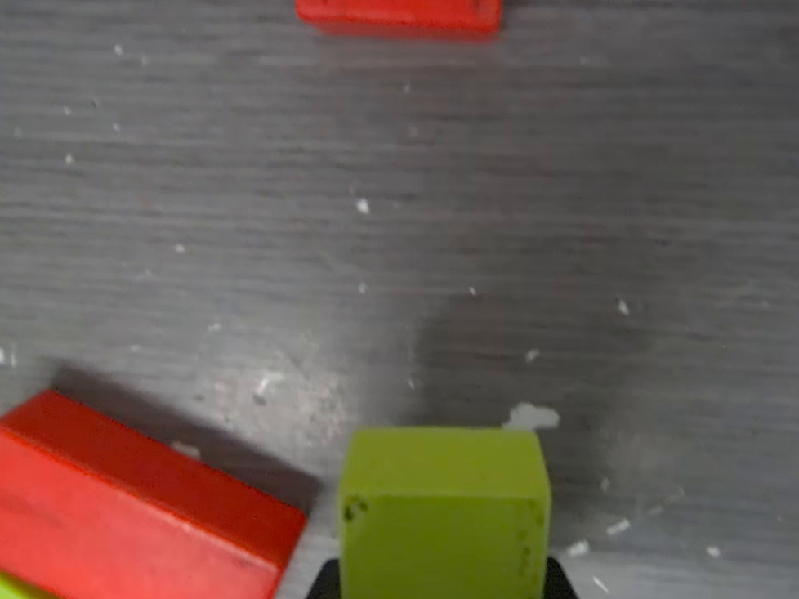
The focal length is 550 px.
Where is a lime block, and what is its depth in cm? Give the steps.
Pixel: (443, 498)
Edge pixels: (341, 592), (543, 592)
Apparent span = 543 - 341 = 202 px
Physical span ≈ 2.8 cm
Depth = focal length * physical span / apparent span = 550 * 2.8 / 202 = 7.6 cm
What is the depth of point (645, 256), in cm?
9.3
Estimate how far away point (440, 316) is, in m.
0.099
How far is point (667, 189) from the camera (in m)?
0.091
